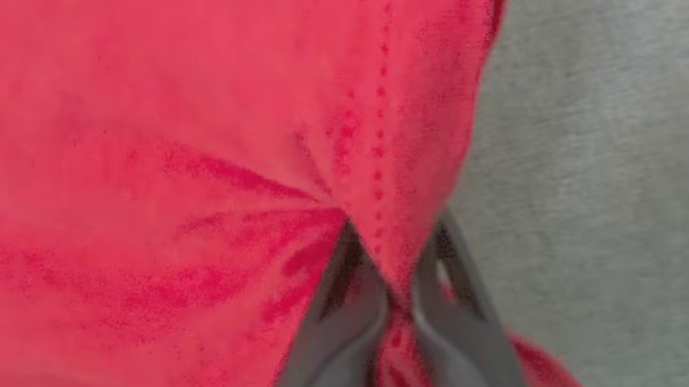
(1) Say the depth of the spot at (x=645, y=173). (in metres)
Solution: It's 0.158 m away.
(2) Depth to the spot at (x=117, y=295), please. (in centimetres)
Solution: Depth: 17.8 cm.
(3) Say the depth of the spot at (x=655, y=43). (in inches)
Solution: Depth: 6.3 in.
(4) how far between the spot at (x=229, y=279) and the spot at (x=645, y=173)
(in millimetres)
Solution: Roughly 107 mm.
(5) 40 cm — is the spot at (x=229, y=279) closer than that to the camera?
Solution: Yes
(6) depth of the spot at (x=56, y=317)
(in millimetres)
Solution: Approximately 184 mm.
